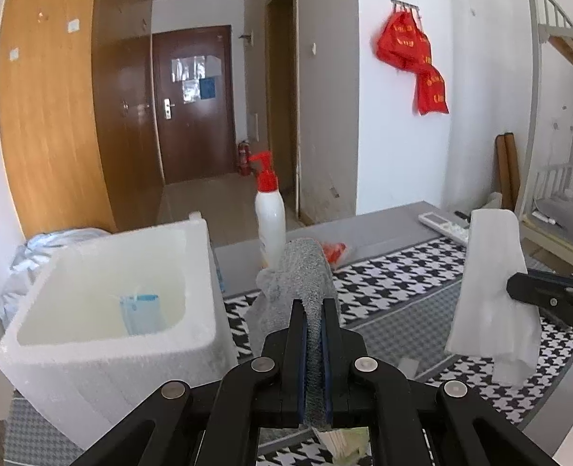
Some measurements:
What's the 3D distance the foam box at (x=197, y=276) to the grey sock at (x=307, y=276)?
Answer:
Around 0.104 meters
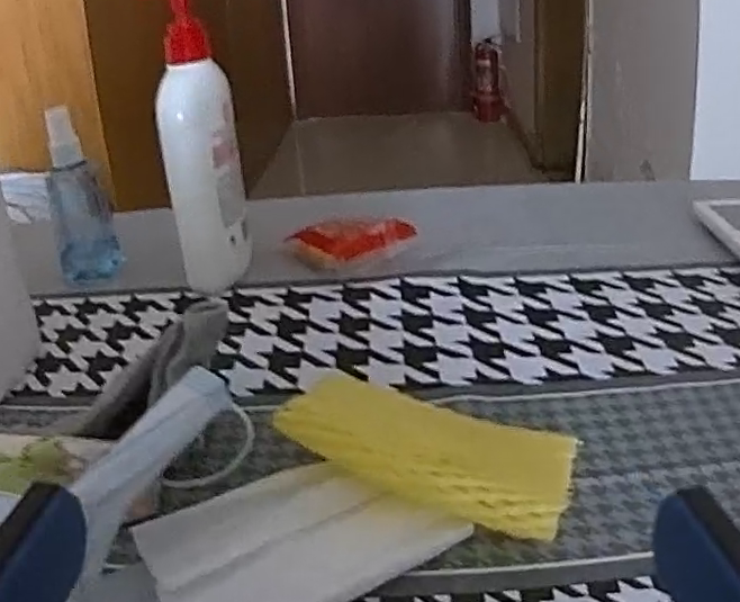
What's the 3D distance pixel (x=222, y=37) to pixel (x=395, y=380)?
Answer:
Around 2.377 meters
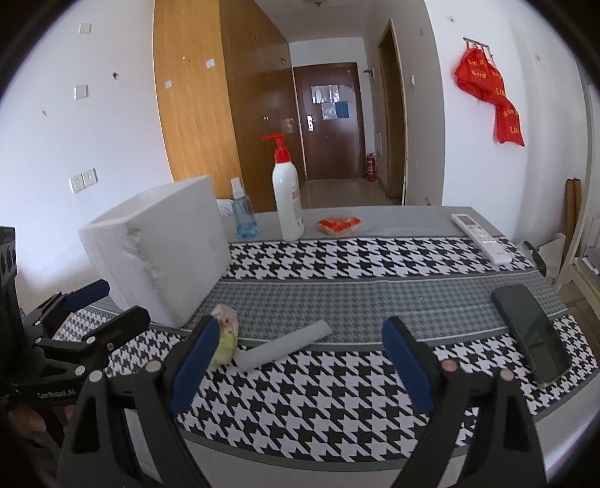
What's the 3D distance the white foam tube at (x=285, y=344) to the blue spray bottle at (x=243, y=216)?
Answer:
Around 0.304 meters
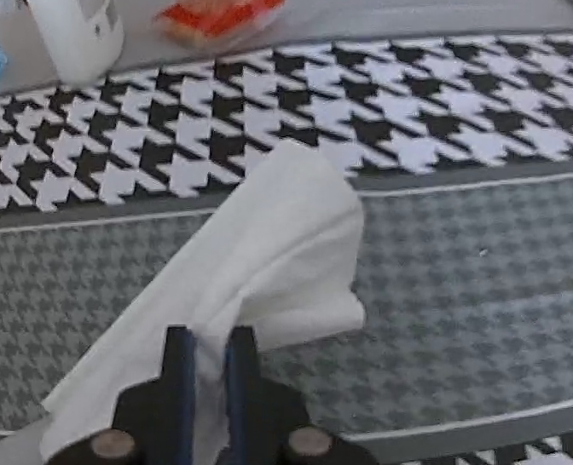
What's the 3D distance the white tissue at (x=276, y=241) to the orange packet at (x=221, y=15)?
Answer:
Around 0.223 meters
